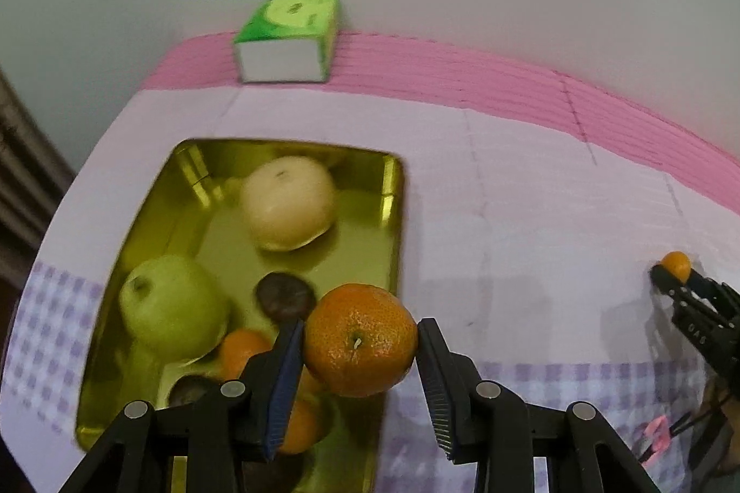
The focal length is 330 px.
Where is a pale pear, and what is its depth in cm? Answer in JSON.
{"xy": [287, 202], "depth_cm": 20.2}
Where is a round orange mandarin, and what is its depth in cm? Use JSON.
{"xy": [360, 347], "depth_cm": 10.1}
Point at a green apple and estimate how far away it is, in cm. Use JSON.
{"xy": [171, 307], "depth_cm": 15.3}
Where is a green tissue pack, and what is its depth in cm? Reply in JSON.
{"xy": [288, 35], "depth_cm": 28.2}
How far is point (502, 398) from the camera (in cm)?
7.0
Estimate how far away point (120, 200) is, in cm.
25.3
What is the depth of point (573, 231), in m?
0.25
